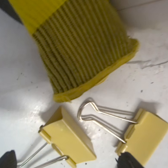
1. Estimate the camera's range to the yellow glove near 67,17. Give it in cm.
8.0 centimeters
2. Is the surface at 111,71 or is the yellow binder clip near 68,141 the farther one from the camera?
the yellow binder clip near 68,141
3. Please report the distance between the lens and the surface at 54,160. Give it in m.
0.132 meters
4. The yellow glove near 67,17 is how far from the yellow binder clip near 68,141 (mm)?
92 millimeters
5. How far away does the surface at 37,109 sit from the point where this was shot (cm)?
12.5 centimeters
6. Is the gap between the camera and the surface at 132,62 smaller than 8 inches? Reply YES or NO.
YES
